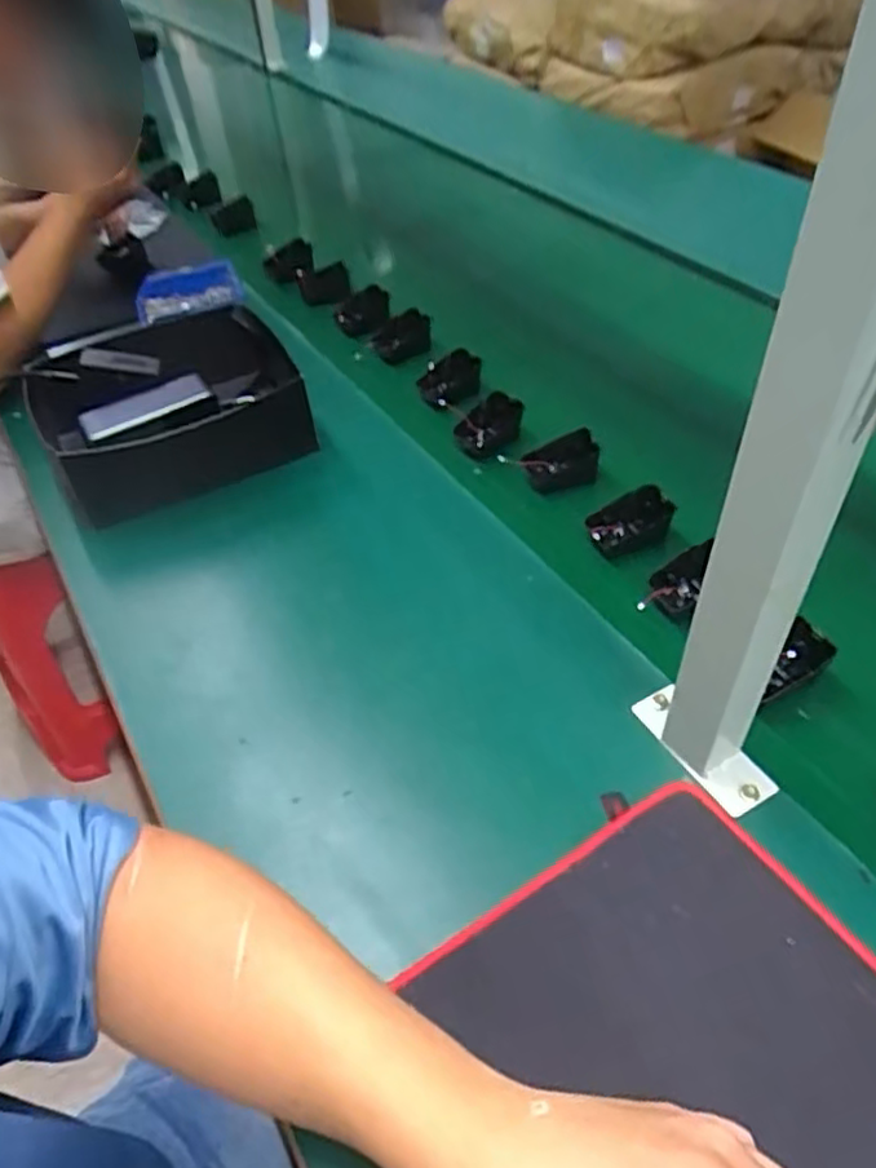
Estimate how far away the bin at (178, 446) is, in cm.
76.0
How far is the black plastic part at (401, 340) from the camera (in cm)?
91.2
